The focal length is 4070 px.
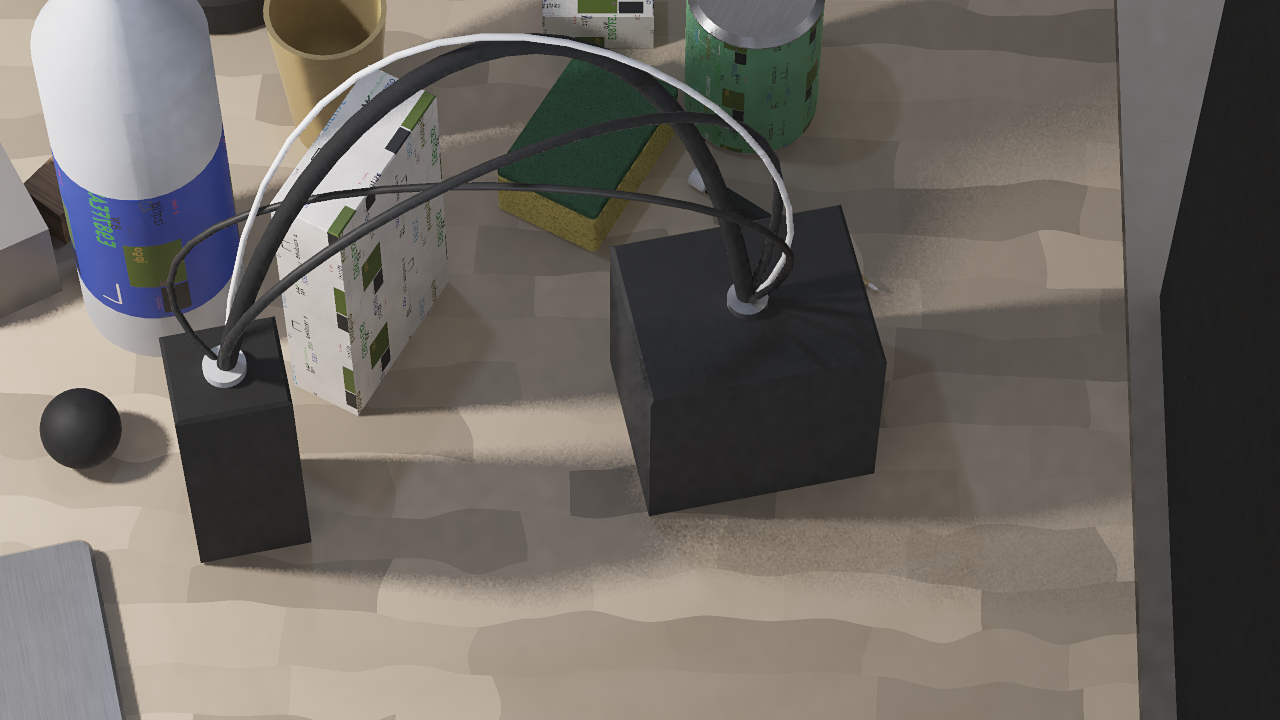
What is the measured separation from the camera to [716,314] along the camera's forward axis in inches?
81.03

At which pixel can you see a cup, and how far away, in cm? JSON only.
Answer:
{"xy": [322, 51], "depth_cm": 223.8}

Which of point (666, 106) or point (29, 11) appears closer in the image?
point (666, 106)

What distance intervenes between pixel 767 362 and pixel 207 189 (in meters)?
0.300

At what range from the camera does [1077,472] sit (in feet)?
7.051

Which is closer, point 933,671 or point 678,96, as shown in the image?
point 933,671

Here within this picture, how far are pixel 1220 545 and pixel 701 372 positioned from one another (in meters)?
0.762

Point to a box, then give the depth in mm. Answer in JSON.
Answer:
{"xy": [602, 21], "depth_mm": 2263}

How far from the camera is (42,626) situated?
82.14 inches

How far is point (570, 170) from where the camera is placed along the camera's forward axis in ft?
7.208

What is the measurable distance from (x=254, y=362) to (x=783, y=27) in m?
0.354

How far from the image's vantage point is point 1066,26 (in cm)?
229.5

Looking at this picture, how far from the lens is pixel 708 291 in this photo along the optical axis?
6.776ft

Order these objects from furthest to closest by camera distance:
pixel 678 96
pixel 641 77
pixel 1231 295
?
1. pixel 1231 295
2. pixel 678 96
3. pixel 641 77

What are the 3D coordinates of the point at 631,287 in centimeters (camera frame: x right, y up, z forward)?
(-0.4, 3.7, 206.6)

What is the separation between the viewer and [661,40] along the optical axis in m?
2.289

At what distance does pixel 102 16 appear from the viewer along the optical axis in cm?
195.4

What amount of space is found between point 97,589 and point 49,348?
156mm

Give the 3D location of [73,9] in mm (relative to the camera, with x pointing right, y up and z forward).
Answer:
(-273, 169, 1961)
